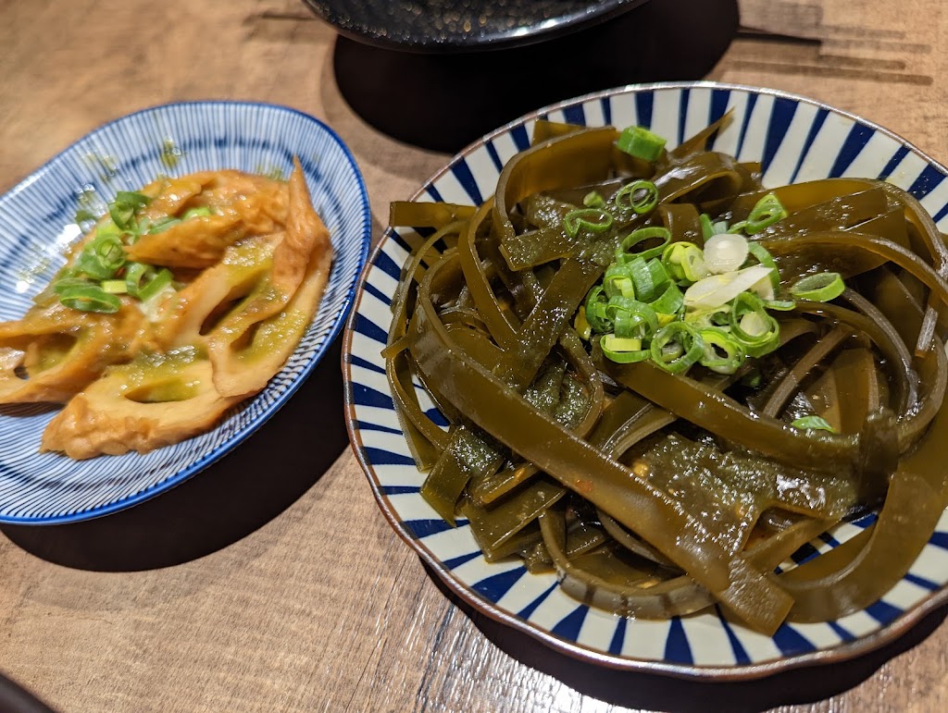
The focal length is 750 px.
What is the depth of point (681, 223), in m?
0.172
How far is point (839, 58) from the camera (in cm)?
22.9
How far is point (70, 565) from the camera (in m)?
0.192
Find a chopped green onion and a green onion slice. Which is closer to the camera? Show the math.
Chopped green onion: at (723, 286), depth ≈ 16.0 cm
Green onion slice: at (90, 300), depth ≈ 20.9 cm
Depths: 16.0 < 20.9
Closer to the camera: chopped green onion
